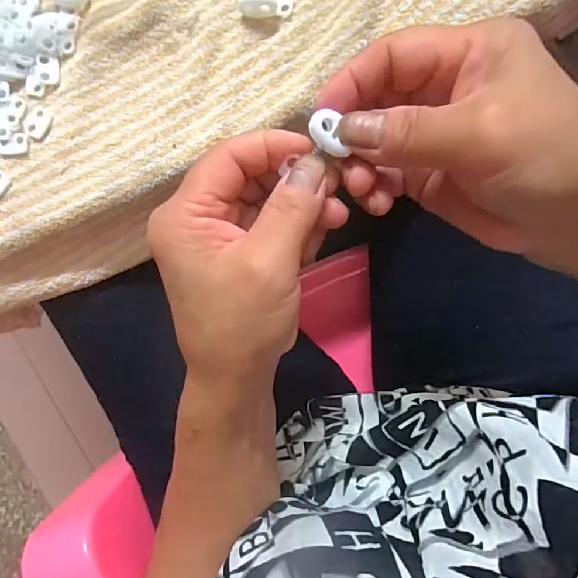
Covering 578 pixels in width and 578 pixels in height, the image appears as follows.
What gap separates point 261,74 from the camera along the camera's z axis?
26.9 centimetres

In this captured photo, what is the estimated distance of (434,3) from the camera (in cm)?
26.9

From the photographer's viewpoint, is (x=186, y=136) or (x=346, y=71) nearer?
(x=346, y=71)

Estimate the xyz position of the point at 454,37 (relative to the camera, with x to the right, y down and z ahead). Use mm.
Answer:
(61, -94, 177)

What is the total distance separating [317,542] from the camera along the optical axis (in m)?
0.20

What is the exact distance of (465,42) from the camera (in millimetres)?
175

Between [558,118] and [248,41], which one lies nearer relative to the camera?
[558,118]

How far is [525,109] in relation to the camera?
0.16m

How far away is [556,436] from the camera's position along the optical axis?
206mm

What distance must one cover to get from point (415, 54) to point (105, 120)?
7.26 inches

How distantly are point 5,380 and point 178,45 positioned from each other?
745mm

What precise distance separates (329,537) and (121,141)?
0.24m

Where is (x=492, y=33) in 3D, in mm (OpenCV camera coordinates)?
(73, -93, 172)

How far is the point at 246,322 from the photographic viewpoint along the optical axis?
173 millimetres

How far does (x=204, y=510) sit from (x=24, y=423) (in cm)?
70.9

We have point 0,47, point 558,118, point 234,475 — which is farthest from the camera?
point 0,47

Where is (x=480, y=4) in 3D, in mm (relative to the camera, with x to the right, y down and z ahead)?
(107, -161, 268)

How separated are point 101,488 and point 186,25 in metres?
0.31

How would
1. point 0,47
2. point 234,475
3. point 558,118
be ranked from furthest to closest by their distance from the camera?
point 0,47 > point 234,475 > point 558,118

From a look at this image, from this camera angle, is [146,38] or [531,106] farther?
[146,38]

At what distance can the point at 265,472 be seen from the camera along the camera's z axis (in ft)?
0.81

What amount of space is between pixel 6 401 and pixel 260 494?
2.396ft

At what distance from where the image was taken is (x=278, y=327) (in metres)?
0.18
